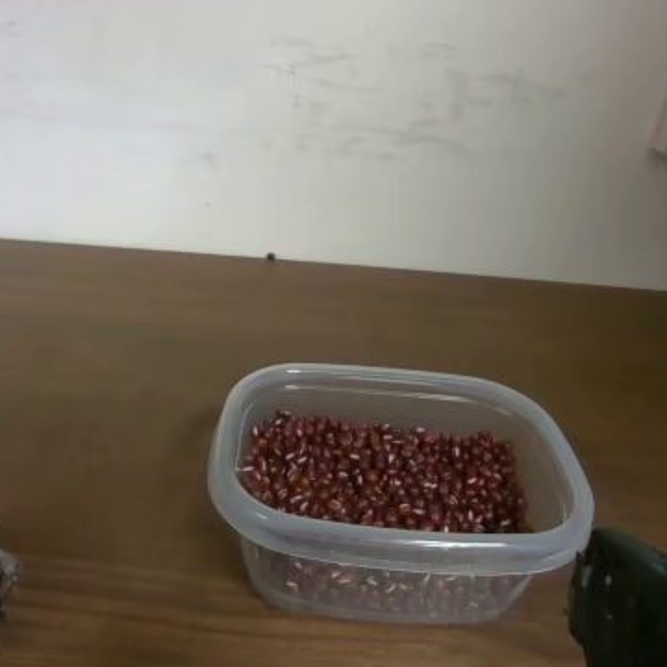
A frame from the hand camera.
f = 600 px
Question: Euclidean distance, fingertips → the tub located at (397, 486) (inches)?
Answer: 8.0

